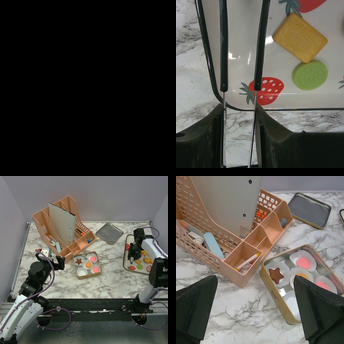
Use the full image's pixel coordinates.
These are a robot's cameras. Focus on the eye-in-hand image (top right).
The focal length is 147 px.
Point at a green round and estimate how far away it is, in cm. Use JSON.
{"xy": [309, 75], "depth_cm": 19.3}
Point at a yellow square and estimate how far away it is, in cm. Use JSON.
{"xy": [300, 37], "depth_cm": 16.2}
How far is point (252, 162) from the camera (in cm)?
35.5
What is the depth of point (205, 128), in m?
0.08
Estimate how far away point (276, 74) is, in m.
0.20
